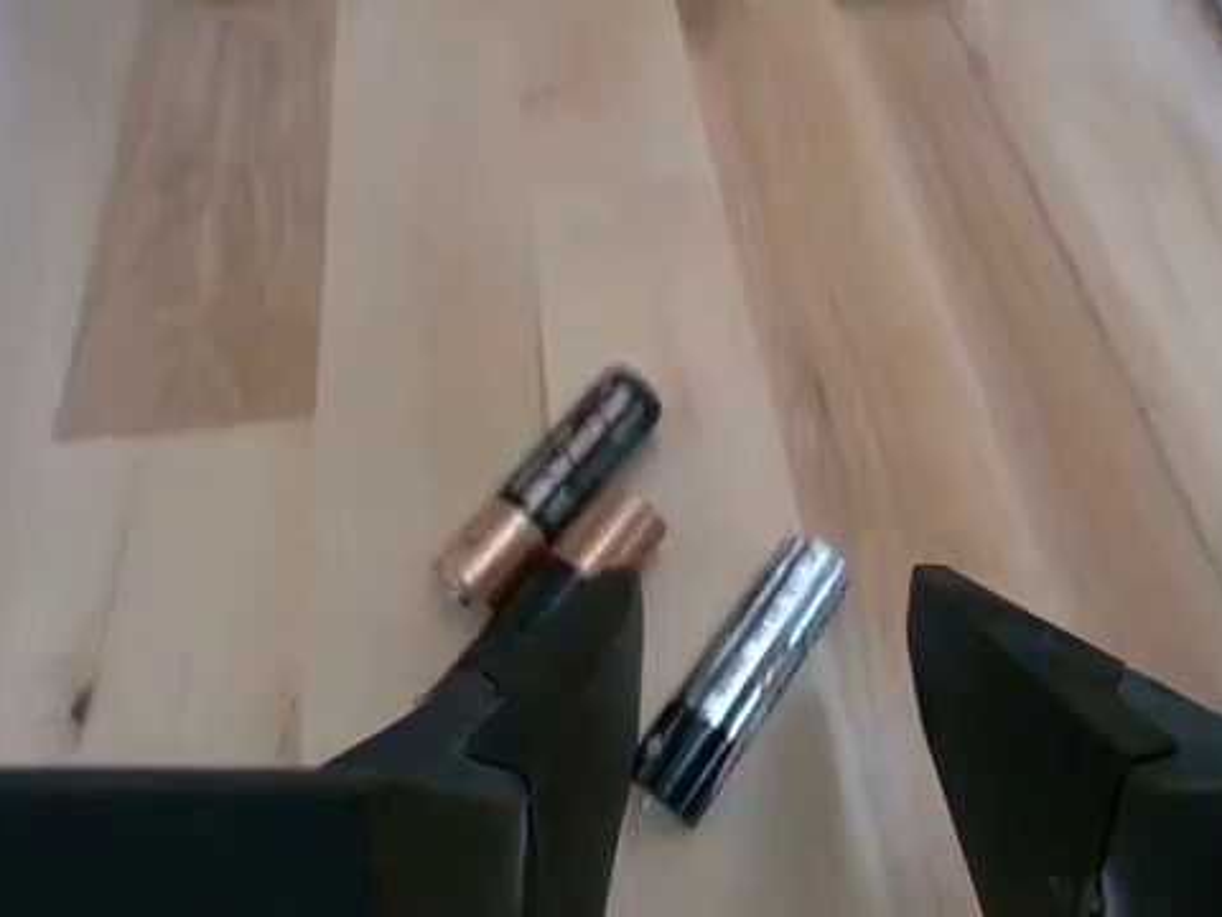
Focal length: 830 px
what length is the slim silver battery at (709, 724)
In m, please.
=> I'd say 0.049 m.
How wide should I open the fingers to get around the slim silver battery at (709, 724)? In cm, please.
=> Roughly 1.3 cm.
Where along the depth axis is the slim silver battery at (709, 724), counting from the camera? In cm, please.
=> 12.3 cm.
